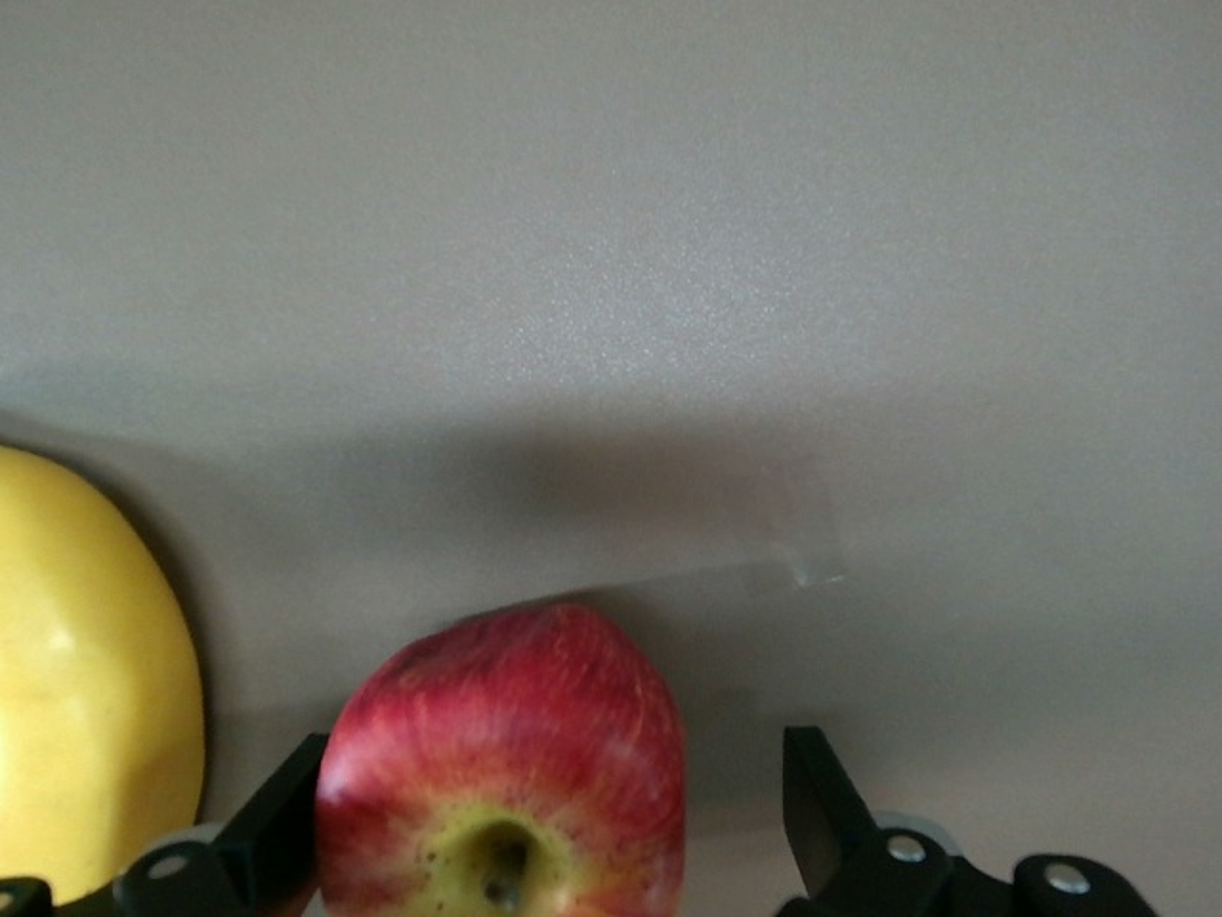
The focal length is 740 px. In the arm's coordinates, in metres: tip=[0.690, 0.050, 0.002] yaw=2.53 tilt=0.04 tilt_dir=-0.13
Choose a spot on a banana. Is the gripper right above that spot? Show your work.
Banana: pixel (86, 671)
Going straight down, the gripper lands at: (570, 746)
Gap right in the image ≈ -0.098 m
Gap up in the image ≈ 0.024 m
Image right, in the arm's axes = (cos(yaw), sin(yaw)) = (cos(2.53), sin(2.53)) = (-0.819, 0.574)
Image up, in the arm's axes = (-sin(yaw), cos(yaw)) = (-0.574, -0.819)
Move = gap right × image right + gap up × image up = -0.098 × (-0.819, 0.574) + 0.024 × (-0.574, -0.819) = (0.066, -0.076) m
Goal = tip + move = (0.690, 0.050) + (0.066, -0.076) = (0.756, -0.026) m
Length of the move = √(0.066² + (-0.076)²) = 0.101 m
Lined up (within 0.02 m)? 0.101 ≥ 0.02, so no
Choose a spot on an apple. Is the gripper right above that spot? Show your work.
Apple: pixel (501, 765)
Going straight down, the gripper lands at: (570, 746)
Gap right in the image ≈ -0.007 m
Gap up in the image ≈ 0.018 m, after correcting for the viewing angle (in raw pixels, the point is below the landing spot)
Image right, in the arm's axes = (cos(yaw), sin(yaw)) = (cos(2.53), sin(2.53)) = (-0.819, 0.574)
Image up, in the arm's axes = (-sin(yaw), cos(yaw)) = (-0.574, -0.819)
Move = gap right × image right + gap up × image up = -0.007 × (-0.819, 0.574) + 0.018 × (-0.574, -0.819) = (-0.005, -0.019) m
Goal = tip + move = (0.690, 0.050) + (-0.005, -0.019) = (0.685, 0.031) m
Length of the move = √((-0.005)² + (-0.019)²) = 0.01965 m
Lined up (within 0.02 m)? 0.01965 < 0.02, so yes
